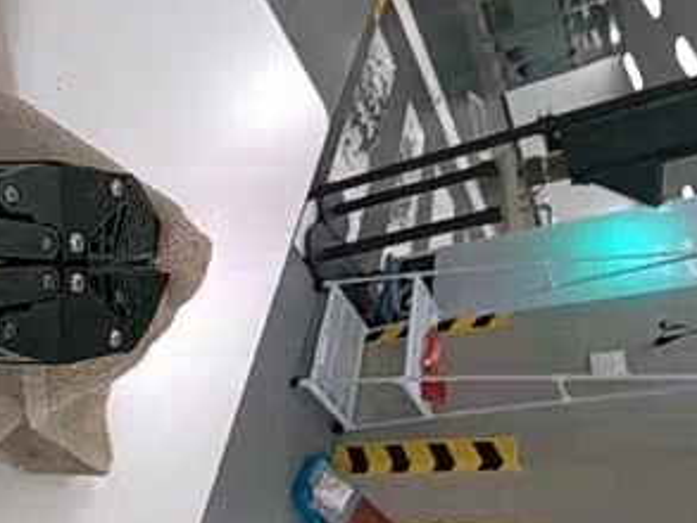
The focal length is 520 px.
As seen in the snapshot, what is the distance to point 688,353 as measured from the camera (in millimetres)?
1931

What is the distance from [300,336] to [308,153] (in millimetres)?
1499

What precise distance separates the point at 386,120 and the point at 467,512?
105.20 inches

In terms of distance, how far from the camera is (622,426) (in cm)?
186.1

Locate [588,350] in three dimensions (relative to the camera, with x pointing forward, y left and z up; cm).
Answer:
(211.8, -98.0, -36.5)

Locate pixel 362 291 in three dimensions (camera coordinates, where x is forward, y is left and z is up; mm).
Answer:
(2807, -75, -161)

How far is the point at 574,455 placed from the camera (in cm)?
187.9

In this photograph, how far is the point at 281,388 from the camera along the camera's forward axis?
2042 millimetres

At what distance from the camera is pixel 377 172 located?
226.4cm

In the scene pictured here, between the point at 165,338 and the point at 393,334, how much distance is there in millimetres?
2170

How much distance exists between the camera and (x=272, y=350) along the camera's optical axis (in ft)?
6.685

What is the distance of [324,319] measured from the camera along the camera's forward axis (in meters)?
2.326

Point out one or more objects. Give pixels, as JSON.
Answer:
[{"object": "towel", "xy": [189, 246]}]

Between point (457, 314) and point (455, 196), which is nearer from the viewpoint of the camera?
point (457, 314)

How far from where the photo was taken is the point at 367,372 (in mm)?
2517

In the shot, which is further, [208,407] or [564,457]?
[564,457]

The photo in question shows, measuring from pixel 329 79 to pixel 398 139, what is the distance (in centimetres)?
110.6

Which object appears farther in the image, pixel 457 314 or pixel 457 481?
pixel 457 314
